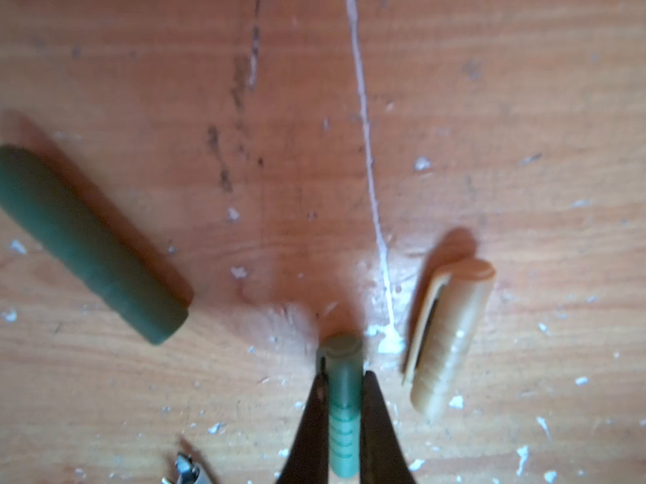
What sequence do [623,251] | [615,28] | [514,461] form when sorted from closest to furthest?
[615,28]
[623,251]
[514,461]

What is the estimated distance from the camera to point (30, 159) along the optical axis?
69mm

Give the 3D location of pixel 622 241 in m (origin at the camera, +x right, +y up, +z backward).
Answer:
(0.091, 0.000, -0.078)

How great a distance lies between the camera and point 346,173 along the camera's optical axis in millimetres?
72

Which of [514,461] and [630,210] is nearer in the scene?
[630,210]

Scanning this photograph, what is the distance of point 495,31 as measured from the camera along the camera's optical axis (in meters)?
0.058

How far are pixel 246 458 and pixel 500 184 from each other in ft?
0.463

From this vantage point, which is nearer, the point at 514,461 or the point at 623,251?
the point at 623,251

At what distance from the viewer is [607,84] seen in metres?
0.061

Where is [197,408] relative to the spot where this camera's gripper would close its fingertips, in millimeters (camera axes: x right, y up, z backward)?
(-54, -13, -14)

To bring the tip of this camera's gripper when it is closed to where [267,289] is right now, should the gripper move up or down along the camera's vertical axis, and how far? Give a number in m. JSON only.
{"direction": "up", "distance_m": 0.034}

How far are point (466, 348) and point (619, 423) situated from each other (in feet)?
0.318

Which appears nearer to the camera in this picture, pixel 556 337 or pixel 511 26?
pixel 511 26

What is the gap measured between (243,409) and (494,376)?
9.7 centimetres

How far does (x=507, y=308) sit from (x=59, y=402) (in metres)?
0.167

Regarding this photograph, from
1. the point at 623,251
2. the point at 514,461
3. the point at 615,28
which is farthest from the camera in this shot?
the point at 514,461

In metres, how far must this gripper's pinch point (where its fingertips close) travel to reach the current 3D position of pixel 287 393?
0.022

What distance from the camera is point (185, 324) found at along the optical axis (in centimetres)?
9.4

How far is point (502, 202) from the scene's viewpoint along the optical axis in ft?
0.242

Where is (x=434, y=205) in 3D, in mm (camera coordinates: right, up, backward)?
(31, 10, -75)

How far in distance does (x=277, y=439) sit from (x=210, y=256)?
0.083m

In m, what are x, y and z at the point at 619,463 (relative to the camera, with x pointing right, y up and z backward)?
(0.140, -0.098, -0.123)

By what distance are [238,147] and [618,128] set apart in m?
0.098

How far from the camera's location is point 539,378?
10.1 cm

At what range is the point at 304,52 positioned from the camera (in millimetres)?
61

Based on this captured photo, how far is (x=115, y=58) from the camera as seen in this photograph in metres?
0.063

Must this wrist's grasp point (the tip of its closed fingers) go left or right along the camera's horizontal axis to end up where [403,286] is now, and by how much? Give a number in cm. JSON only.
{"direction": "right", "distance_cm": 2.0}
